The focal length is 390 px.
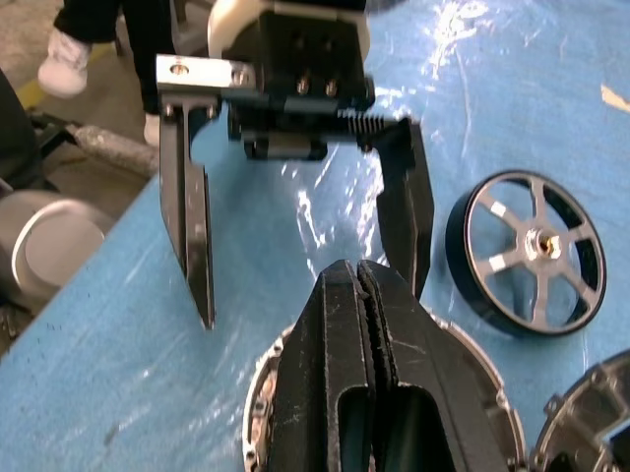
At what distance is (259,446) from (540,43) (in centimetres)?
42.8

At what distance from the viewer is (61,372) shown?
0.548ft

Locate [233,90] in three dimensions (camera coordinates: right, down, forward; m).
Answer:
(-0.025, -0.048, 0.126)

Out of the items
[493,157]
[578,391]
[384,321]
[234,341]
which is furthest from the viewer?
[493,157]

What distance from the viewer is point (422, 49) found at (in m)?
0.336

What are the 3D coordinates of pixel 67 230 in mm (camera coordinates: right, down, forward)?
(-190, -6, 301)

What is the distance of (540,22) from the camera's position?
40.0cm

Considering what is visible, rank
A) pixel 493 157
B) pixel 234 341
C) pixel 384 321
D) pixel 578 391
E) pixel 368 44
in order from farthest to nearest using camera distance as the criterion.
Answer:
pixel 493 157, pixel 234 341, pixel 368 44, pixel 578 391, pixel 384 321

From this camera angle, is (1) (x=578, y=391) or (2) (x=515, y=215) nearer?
(1) (x=578, y=391)

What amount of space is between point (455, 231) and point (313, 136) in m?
0.097

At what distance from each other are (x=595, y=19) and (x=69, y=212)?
1.834 feet

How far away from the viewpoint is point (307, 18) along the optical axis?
129 mm

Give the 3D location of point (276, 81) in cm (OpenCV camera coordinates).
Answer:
(-1.1, -4.9, 12.1)

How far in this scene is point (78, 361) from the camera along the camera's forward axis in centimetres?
17.0

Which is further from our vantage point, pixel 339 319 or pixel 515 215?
pixel 515 215

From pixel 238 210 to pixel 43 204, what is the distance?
182 mm

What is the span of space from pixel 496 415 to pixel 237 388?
0.107m

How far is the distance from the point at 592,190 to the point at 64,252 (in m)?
0.393

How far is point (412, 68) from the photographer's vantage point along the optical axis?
31.9 centimetres

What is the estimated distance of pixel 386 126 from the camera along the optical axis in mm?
160

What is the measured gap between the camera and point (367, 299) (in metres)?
0.073

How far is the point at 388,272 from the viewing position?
0.262 feet
